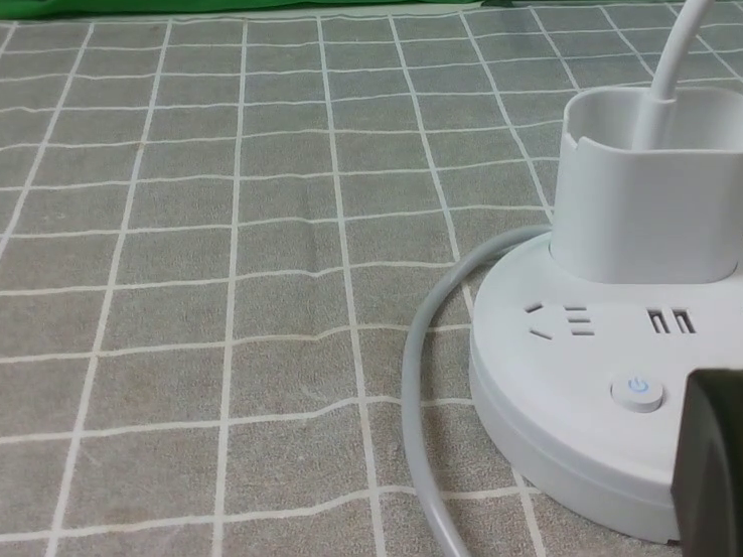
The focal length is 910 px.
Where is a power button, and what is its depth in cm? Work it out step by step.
Location: (636, 392)
Edges: (612, 383), (661, 403)
Apparent span = sqrt((661 - 612)^2 + (403 - 383)^2) = 53 px
Actual span: about 1.6 cm
Depth = focal length * actual span / apparent span = 910 * 1.6 / 53 = 27.5 cm
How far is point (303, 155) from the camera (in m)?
0.455
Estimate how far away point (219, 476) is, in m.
0.289
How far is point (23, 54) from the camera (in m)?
0.548
